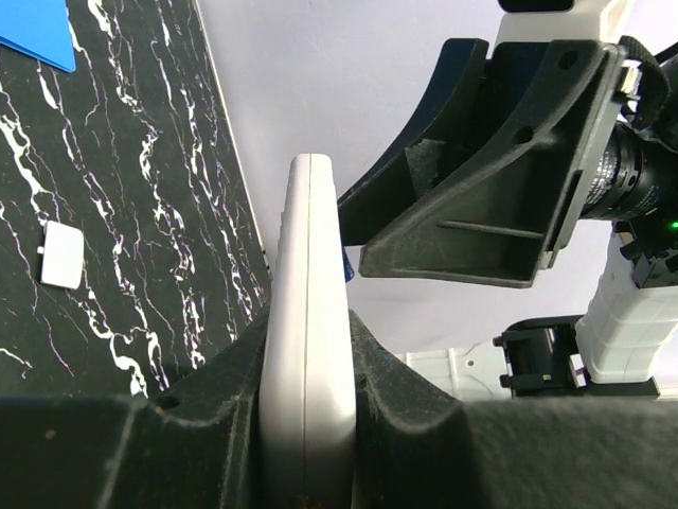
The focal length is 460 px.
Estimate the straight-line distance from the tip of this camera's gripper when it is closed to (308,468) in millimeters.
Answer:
79

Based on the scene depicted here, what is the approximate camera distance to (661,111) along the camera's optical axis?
22.7cm

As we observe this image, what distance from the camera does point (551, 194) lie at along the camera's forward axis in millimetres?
191

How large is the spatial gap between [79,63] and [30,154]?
0.386 feet

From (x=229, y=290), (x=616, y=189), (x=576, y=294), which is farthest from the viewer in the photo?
(x=576, y=294)

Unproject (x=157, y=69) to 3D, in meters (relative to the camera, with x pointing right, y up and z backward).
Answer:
(-0.212, 0.215, -0.523)

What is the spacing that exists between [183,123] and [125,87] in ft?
0.37

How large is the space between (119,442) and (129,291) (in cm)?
42.7

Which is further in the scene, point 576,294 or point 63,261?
point 576,294

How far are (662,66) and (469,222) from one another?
138mm

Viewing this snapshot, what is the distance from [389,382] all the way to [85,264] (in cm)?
36.4

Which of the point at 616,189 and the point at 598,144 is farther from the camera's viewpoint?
the point at 616,189

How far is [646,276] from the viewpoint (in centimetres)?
30.7

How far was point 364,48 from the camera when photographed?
695 millimetres

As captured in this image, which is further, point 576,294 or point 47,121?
point 576,294

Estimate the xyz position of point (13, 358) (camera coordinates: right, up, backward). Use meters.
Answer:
(-0.220, -0.071, -0.296)

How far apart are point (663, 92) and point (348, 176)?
568mm

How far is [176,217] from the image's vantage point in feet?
1.70

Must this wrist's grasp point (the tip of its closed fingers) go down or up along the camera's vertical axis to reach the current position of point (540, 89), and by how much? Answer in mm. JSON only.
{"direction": "up", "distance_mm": 83}

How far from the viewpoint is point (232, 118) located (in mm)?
767

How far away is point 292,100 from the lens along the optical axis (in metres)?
0.74

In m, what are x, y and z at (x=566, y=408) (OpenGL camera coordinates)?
(0.017, -0.012, -0.035)

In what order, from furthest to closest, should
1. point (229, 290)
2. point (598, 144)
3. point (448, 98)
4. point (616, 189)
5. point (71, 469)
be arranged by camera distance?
point (229, 290)
point (616, 189)
point (448, 98)
point (598, 144)
point (71, 469)

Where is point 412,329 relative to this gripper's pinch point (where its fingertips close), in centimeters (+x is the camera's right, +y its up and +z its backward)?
(14.4, -11.9, -70.4)

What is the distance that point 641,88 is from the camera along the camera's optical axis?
0.722 feet

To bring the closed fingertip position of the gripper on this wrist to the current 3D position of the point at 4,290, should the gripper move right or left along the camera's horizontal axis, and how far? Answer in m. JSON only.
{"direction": "left", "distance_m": 0.217}

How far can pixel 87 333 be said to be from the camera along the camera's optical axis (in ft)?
1.19
